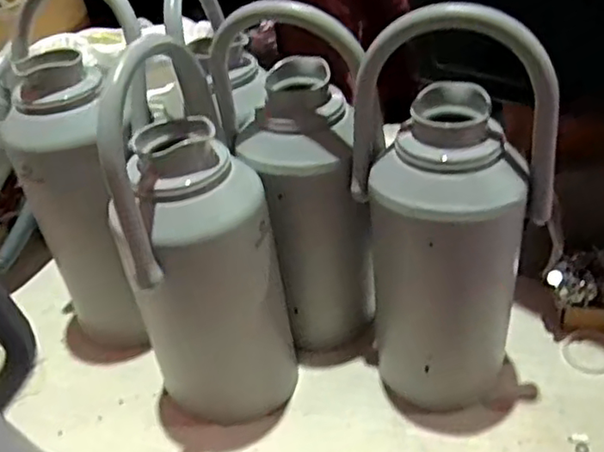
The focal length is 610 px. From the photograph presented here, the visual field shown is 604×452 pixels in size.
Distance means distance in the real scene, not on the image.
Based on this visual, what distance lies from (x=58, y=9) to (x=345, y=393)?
0.980 metres

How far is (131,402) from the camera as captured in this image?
76.9cm

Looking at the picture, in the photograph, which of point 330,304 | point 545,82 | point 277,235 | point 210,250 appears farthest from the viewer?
point 330,304

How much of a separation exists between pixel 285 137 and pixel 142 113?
183 millimetres

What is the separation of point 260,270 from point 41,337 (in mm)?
418

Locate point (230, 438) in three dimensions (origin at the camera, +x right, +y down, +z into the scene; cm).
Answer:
(-8.3, 24.7, 70.9)

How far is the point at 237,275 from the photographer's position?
61.7 cm

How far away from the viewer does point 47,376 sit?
2.717 feet

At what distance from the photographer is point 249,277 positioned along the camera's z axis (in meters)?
0.624

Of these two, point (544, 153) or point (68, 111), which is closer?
point (544, 153)

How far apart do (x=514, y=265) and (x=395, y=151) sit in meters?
0.184

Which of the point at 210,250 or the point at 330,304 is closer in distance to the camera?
the point at 210,250

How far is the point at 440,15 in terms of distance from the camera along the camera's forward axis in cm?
54.4

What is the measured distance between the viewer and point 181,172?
581 millimetres

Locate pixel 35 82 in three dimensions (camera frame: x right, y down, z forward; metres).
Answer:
(-0.294, -0.159, 0.674)

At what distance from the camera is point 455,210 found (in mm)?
590

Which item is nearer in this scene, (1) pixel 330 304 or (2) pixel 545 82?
(2) pixel 545 82

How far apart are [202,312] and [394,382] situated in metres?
0.263

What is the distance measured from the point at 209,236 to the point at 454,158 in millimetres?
245

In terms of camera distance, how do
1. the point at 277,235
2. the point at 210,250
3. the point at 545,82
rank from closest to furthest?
the point at 545,82, the point at 210,250, the point at 277,235

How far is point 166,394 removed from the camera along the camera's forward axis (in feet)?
2.515

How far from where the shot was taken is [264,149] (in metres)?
0.666

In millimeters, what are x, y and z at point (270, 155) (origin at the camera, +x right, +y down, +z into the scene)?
(-34, -76, 664)
